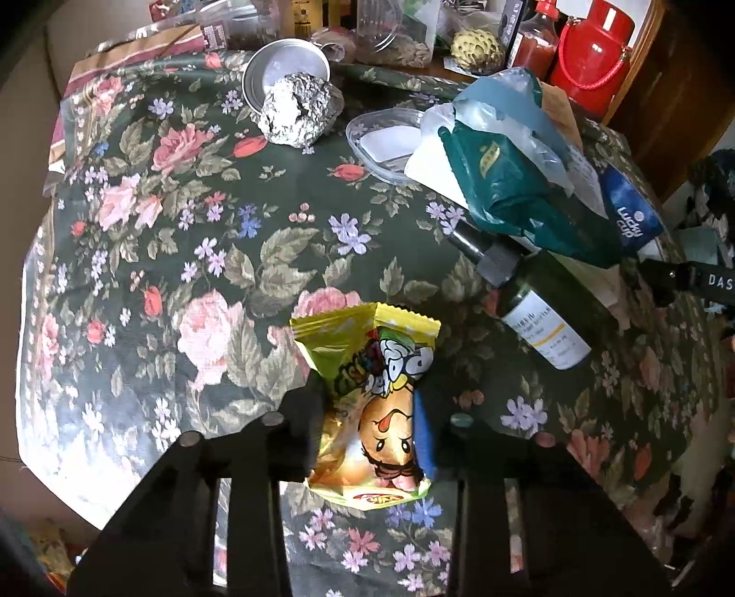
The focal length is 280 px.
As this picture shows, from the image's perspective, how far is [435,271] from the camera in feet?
0.475

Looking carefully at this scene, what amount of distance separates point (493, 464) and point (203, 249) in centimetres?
17.1

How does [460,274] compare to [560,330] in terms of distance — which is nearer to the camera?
[560,330]

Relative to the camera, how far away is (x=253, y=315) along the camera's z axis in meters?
0.132

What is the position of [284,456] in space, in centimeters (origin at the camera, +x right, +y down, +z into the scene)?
(-2.2, 4.3, 6.5)

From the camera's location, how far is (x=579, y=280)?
0.109 m

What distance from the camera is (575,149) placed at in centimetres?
12.4

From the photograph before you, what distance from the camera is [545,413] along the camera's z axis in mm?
117

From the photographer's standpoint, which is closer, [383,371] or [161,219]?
[383,371]

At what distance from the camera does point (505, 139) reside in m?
0.086

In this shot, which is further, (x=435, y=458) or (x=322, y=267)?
(x=322, y=267)

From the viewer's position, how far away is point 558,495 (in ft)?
0.137

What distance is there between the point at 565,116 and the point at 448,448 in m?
0.243

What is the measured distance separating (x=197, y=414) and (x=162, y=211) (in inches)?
5.55

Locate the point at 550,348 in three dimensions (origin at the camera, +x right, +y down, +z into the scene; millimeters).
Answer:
(82, 24, 107)

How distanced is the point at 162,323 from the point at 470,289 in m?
0.170

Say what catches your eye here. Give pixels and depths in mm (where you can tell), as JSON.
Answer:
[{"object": "yellow snack wrapper", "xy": [375, 404], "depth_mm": 92}, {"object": "larger green bottle", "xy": [538, 303], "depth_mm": 103}, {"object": "clear lid", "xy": [386, 143]}, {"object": "green bag", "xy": [515, 179], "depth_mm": 88}, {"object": "floral tablecloth", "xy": [184, 257], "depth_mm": 143}]

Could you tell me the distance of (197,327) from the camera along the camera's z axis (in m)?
0.129
